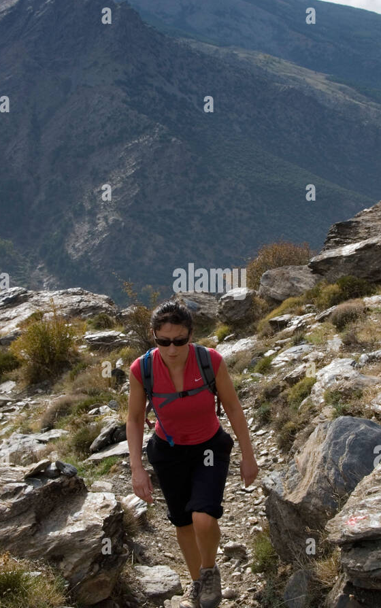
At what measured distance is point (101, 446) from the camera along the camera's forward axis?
27.4 feet

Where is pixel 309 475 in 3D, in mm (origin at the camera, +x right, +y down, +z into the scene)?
(805, 1154, 4754)

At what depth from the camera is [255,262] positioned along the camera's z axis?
60.6ft

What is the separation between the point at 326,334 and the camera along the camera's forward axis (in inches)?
406

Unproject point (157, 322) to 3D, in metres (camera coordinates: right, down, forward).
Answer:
(-0.19, 0.11, 4.11)

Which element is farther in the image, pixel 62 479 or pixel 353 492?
pixel 62 479

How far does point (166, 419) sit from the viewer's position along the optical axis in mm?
4274

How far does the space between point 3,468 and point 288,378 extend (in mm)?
3996

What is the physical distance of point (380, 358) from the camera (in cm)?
798

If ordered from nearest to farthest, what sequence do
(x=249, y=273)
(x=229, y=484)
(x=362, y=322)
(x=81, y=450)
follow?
(x=229, y=484) < (x=81, y=450) < (x=362, y=322) < (x=249, y=273)

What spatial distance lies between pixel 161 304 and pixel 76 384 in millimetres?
8295

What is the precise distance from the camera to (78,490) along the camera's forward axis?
5.50m

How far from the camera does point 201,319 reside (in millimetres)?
15020

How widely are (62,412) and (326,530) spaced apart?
7097mm

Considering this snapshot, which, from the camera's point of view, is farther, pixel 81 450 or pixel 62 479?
pixel 81 450

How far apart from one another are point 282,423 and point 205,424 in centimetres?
347

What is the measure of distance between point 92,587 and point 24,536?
59 centimetres

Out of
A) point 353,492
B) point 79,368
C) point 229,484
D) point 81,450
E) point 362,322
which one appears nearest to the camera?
point 353,492

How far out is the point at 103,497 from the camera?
18.1ft

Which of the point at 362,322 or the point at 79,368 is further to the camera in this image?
the point at 79,368

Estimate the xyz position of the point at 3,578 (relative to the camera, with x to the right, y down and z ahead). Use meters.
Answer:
(-1.10, 1.62, 4.20)

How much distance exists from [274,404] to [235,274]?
33.3 ft

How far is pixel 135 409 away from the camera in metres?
4.33
